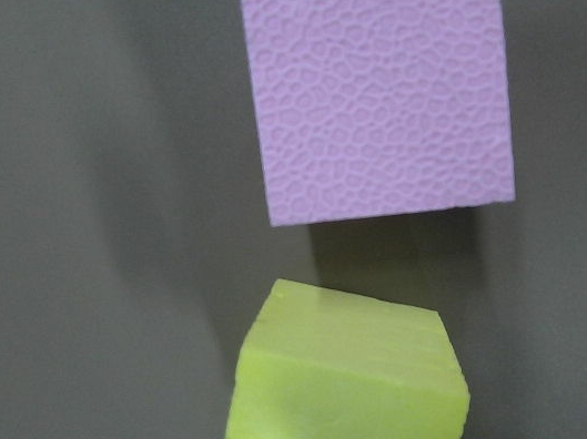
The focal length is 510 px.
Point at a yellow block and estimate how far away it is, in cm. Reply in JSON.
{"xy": [343, 385], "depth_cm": 13.5}
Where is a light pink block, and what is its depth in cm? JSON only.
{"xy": [381, 85], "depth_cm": 12.4}
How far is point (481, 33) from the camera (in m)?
0.121
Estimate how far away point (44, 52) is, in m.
0.190
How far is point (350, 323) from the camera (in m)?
0.168
